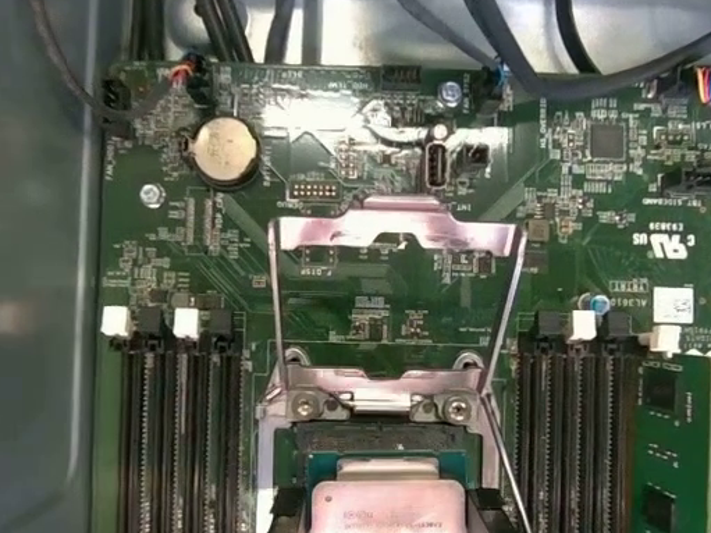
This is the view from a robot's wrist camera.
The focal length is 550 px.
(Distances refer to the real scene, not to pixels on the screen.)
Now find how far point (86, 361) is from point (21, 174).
Estimated: 60 mm.
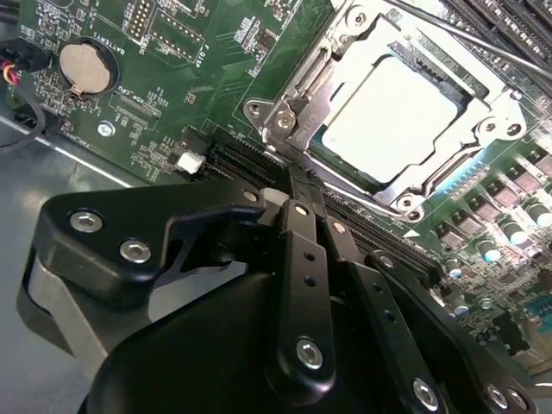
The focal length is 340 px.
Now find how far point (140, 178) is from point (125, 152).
Estimated: 15 mm.
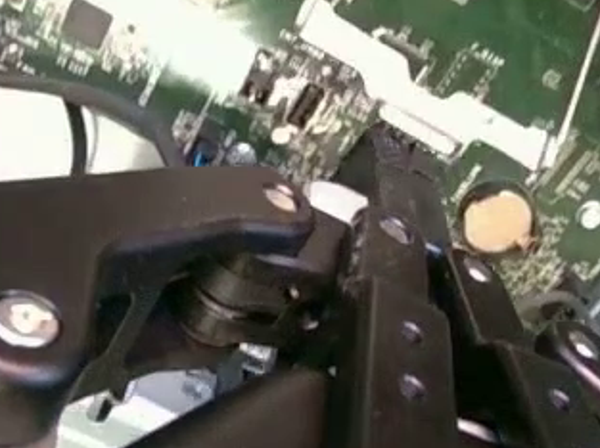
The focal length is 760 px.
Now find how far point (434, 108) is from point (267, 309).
Estimated: 108 mm.
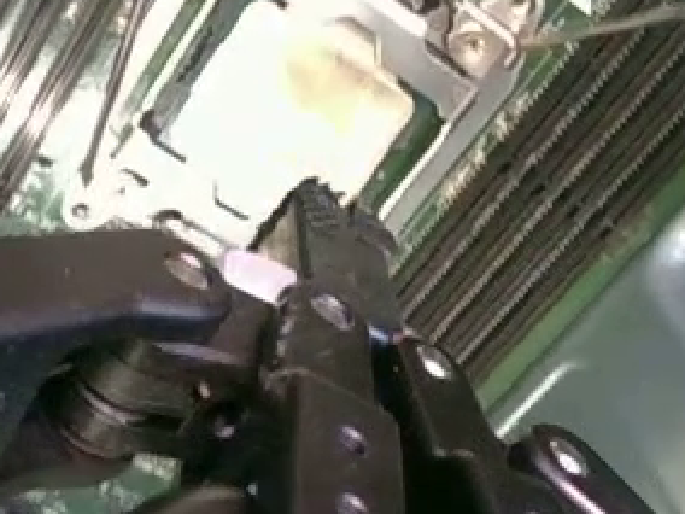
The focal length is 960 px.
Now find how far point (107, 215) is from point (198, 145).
Estimated: 30 mm.
